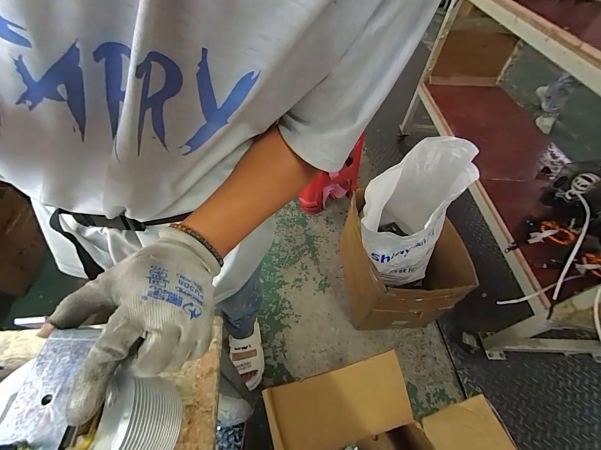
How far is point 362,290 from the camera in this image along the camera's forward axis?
1031 millimetres

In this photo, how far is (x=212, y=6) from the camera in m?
0.153

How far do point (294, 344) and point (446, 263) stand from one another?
686 mm

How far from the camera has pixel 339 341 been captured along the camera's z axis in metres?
1.126

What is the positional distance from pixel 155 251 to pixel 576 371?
1.758 metres

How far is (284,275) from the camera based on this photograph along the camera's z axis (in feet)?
4.242

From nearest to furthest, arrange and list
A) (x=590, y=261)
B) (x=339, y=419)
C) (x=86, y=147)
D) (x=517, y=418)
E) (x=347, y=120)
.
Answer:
(x=86, y=147) → (x=347, y=120) → (x=339, y=419) → (x=590, y=261) → (x=517, y=418)

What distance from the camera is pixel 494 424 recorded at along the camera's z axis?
51.4 centimetres

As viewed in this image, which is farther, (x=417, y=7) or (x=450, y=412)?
(x=450, y=412)

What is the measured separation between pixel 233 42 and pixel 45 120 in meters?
0.133

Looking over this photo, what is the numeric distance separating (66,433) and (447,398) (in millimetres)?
1244

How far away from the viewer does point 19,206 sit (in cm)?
115.1

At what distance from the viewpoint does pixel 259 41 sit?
178 millimetres

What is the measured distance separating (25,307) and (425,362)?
1.686 metres

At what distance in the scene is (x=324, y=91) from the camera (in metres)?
0.253

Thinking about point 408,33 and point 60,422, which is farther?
point 408,33

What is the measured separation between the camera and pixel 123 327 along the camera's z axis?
0.189m

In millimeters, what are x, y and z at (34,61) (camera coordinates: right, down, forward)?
(-145, -89, 147)

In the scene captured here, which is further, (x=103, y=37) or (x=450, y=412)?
(x=450, y=412)

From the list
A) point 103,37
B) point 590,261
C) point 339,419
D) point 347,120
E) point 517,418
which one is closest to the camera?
point 103,37

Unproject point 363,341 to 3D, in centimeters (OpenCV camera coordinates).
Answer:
(26.5, 49.3, 113.5)

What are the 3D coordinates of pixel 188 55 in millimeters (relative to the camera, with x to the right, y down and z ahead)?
(-72, -109, 172)

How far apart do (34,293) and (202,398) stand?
1.317 m
